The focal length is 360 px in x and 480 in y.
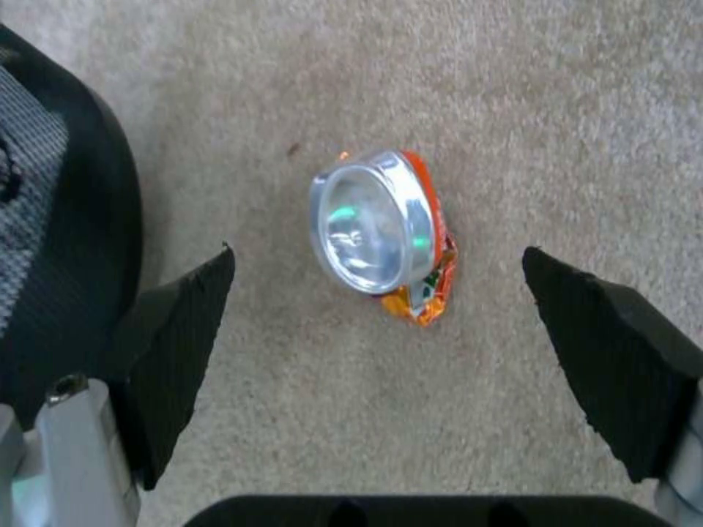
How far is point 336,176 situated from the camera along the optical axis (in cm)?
14.9

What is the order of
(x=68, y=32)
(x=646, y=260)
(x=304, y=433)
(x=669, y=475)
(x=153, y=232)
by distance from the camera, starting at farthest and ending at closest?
(x=68, y=32) > (x=153, y=232) > (x=304, y=433) > (x=646, y=260) > (x=669, y=475)

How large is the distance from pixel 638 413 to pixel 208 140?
0.816 feet

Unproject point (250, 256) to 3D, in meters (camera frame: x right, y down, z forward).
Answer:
(-0.063, -0.002, 0.219)

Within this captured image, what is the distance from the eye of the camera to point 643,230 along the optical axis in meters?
0.157

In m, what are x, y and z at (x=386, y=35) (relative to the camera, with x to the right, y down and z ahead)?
(0.021, -0.102, 0.211)

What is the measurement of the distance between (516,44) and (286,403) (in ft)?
0.636

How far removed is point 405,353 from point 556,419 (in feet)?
0.236

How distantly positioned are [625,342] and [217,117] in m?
0.243

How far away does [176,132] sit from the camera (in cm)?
25.2

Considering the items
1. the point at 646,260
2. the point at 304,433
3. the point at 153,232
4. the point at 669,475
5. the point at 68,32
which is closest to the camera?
the point at 669,475

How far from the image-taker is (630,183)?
0.529 ft

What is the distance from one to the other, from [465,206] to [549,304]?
8.3cm

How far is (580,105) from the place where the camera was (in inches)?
6.78

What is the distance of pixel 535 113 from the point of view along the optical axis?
0.585ft

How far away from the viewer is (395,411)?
18.0 centimetres

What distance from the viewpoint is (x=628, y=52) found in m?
0.169

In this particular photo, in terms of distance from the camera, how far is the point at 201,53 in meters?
0.255

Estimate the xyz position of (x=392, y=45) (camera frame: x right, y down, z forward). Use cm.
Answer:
(2.4, -9.7, 20.9)

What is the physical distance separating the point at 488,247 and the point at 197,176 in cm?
19.1

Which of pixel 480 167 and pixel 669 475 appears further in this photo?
pixel 480 167

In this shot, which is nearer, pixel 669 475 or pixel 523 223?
pixel 669 475

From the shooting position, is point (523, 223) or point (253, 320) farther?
point (253, 320)
